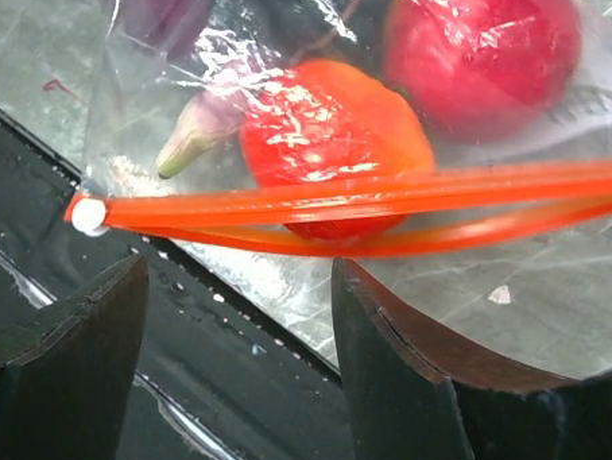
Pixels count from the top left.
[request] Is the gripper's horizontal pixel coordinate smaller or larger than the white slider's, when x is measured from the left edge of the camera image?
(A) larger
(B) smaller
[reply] (A) larger
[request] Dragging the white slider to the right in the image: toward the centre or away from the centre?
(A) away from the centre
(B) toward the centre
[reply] (B) toward the centre
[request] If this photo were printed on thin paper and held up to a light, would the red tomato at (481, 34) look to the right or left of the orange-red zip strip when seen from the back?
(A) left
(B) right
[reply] (A) left
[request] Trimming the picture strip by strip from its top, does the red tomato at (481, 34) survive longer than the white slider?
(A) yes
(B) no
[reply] (B) no
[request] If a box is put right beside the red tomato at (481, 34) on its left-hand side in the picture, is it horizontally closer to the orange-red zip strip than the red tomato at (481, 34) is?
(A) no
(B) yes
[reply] (B) yes
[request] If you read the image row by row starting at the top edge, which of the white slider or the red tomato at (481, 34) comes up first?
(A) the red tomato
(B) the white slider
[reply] (A) the red tomato
